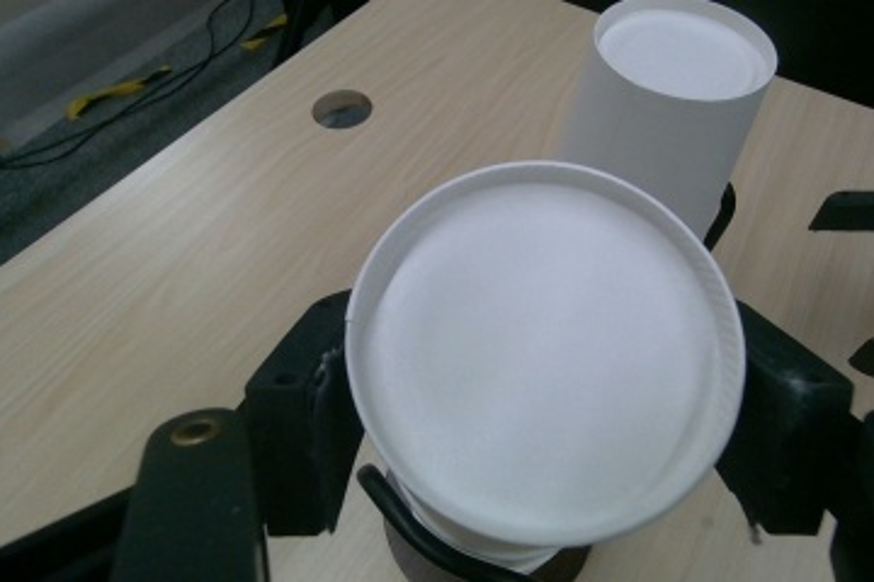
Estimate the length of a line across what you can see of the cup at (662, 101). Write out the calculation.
Actual size ≈ 5.3 cm
Edge pixels: (583, 69), (747, 136)
Apparent size = sqrt((747 - 583)^2 + (136 - 69)^2) = 177 px
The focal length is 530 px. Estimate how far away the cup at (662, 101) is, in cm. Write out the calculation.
Distance from the camera = focal length * actual size / apparent size = 530 * 5.3 / 177 = 15.9 cm
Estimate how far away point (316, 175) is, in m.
0.39
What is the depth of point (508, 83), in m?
0.46
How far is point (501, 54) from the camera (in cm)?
47.8
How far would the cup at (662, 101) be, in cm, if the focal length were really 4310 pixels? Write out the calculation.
Distance from the camera = focal length * actual size / apparent size = 4310 * 5.3 / 177 = 129.1 cm
